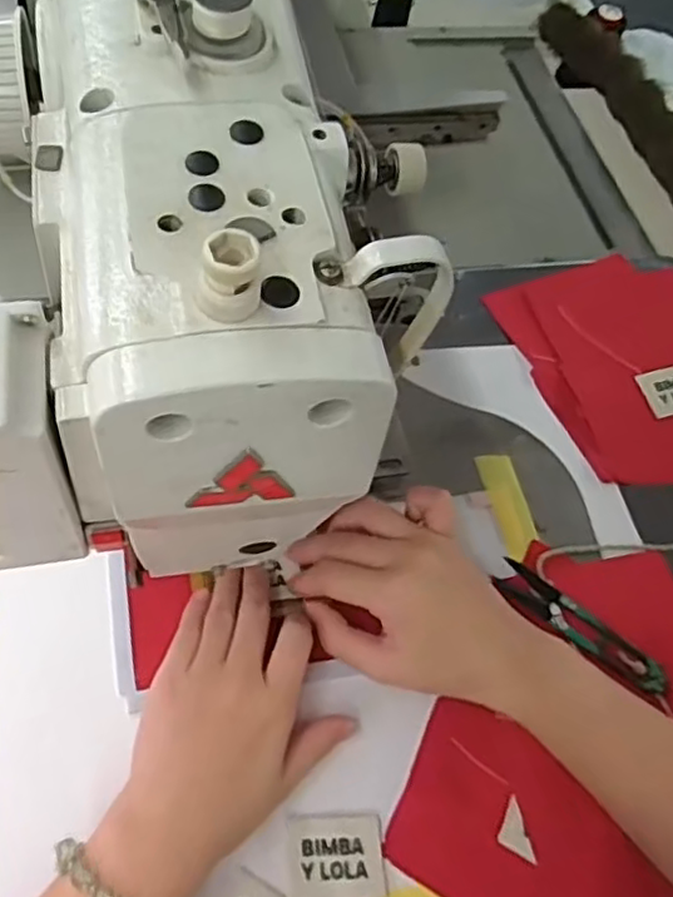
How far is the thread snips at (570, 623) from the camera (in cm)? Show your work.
Opposite edges: (494, 577), (666, 705)
Physical size ≈ 12.7 cm
Size in the image = √((666 − 494)² + (705 − 577)²) = 214 px
Focal length ≈ 730 px
Depth = focal length × physical size / size in the image = 730 × 12.7 / 214 = 43.3 cm
